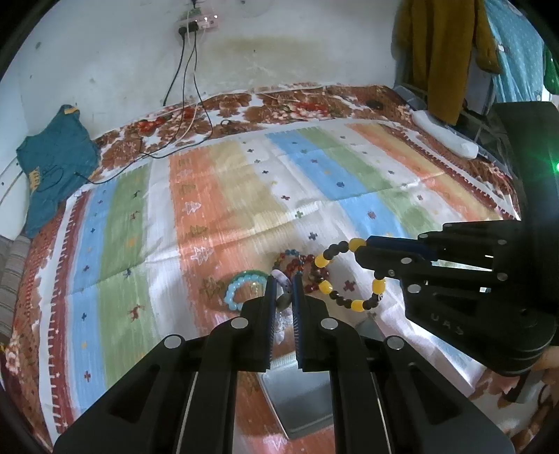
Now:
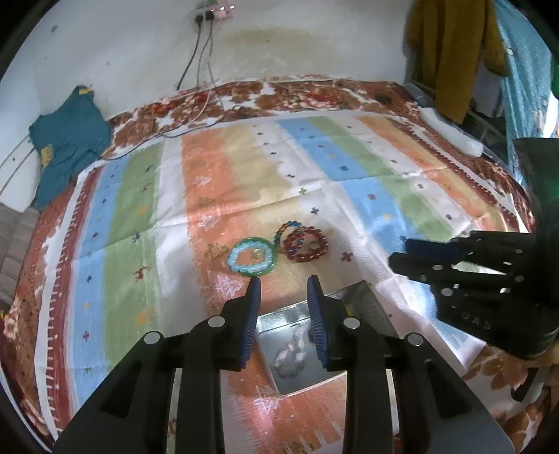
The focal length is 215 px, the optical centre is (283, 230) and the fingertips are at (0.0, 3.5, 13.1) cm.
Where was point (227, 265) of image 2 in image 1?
[224, 304]
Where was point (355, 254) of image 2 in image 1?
[357, 282]
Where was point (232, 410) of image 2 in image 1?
[243, 450]
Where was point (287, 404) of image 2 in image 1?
[298, 442]
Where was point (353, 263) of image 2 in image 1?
[356, 292]
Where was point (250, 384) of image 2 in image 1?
[258, 424]
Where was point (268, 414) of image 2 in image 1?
[278, 450]
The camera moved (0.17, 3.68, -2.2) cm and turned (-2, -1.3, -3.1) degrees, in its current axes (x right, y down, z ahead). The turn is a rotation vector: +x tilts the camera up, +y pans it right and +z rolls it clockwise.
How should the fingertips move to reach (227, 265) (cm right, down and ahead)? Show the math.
In image 1: (224, 304)
Lens distortion: too large to triangulate
Estimated depth ≈ 31.6 cm
Right of the camera ≈ -8.6 cm
Down from the camera ≈ 5.4 cm
Offset = (right, down, depth) − fingertips = (-8.6, 5.4, 31.6) − (0.0, 3.5, 13.1) = (-8.6, 1.9, 18.5) cm
Would the fingertips close on that exact spot? no
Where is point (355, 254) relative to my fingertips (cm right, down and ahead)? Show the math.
In image 1: (357, 282)
Lens distortion: too large to triangulate
Estimated depth ≈ 33.1 cm
Right of the camera ≈ 11.5 cm
Down from the camera ≈ 3.8 cm
Offset = (right, down, depth) − fingertips = (11.5, 3.8, 33.1) − (0.0, 3.5, 13.1) = (11.5, 0.3, 20.0) cm
Would the fingertips close on that exact spot? no
